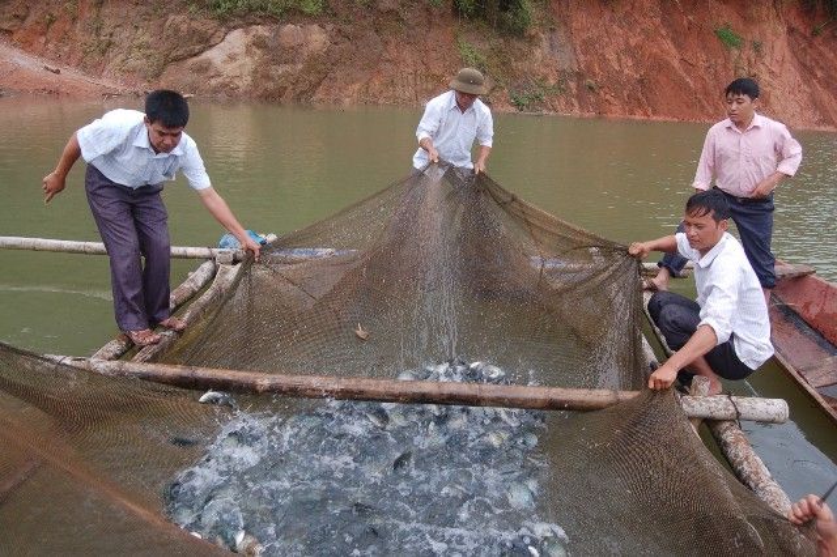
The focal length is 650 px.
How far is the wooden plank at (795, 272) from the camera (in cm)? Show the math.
Endpoints: (775, 271), (815, 270)
Real size: about 32.0 cm
Size in the image = sqrt((815 - 775)^2 + (271 - 270)^2) = 40 px
Distance from the camera = focal length * real size / size in the image = 650 * 32.0 / 40 = 520.0 cm
